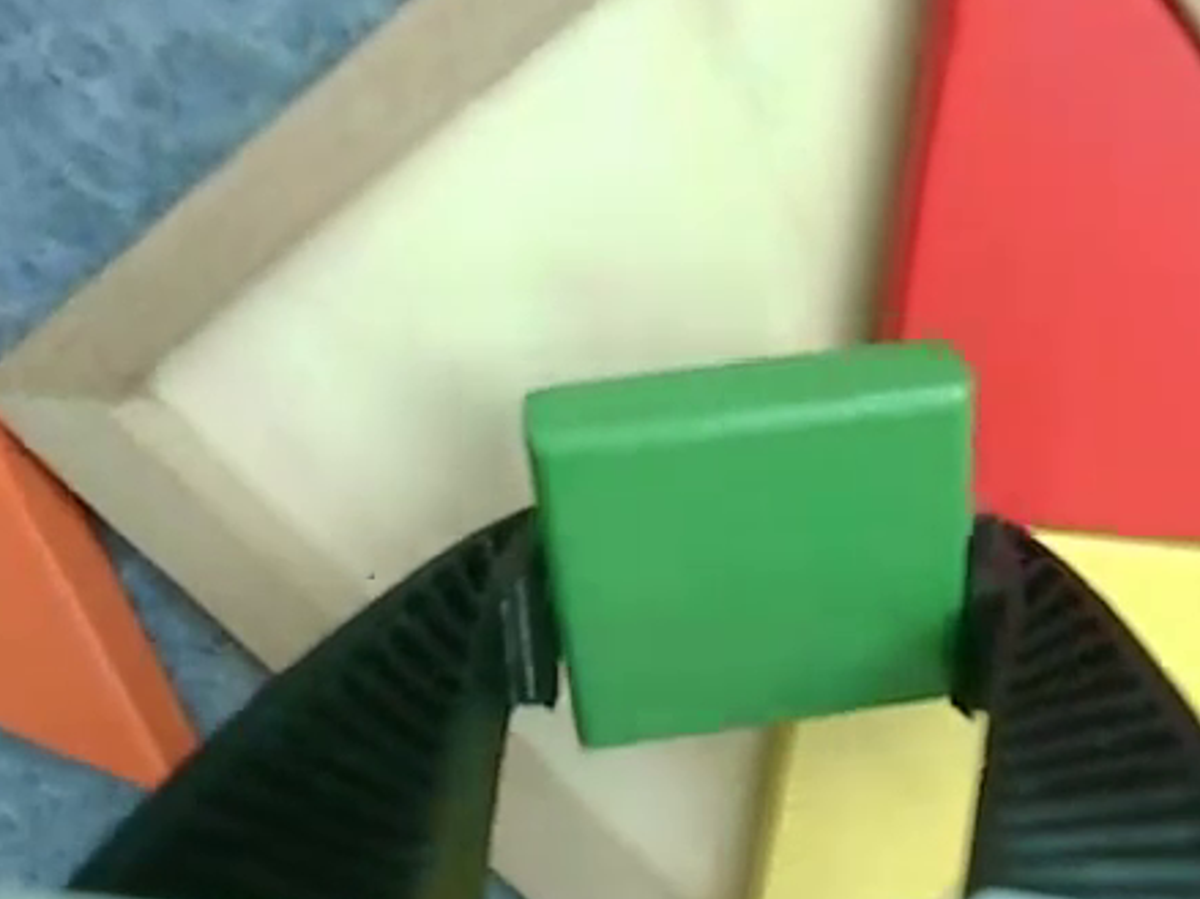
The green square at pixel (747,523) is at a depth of 10.0cm.
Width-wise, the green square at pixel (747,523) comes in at 4.1cm.
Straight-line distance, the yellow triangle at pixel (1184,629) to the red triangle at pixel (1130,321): 3.5cm.
